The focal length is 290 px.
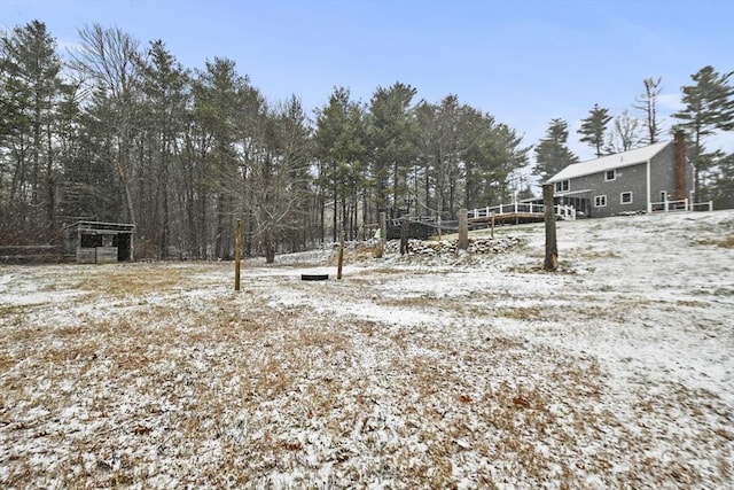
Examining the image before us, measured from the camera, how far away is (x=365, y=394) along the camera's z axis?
2.45m

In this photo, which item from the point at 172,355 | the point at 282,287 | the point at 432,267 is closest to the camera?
the point at 172,355

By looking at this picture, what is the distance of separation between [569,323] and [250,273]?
368 inches

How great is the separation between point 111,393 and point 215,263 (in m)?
15.4

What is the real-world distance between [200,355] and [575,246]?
40.4 ft

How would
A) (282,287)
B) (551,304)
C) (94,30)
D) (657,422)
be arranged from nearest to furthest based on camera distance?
(657,422) → (551,304) → (282,287) → (94,30)

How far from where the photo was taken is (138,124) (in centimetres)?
1838

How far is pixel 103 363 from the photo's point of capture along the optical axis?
289 centimetres

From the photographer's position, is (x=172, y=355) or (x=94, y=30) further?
(x=94, y=30)

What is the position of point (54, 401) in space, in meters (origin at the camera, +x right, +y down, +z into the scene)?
(-2.41, 1.20, 2.27)

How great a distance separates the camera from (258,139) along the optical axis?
15781 millimetres

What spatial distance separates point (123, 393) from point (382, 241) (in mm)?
12337

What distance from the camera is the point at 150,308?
5020 millimetres

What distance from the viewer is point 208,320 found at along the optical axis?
14.1ft

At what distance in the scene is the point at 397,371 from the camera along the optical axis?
283 centimetres

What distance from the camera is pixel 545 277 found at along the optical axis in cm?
787

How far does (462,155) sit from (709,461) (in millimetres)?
26835

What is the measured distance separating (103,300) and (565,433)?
7304 mm

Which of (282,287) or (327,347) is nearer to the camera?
(327,347)

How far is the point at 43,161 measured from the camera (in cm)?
1703

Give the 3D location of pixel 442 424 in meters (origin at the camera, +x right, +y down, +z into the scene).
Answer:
(0.54, 1.29, 2.12)

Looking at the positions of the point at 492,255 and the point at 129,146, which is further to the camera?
the point at 129,146

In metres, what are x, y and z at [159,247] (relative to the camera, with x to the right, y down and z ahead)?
(-14.29, 0.16, 20.30)
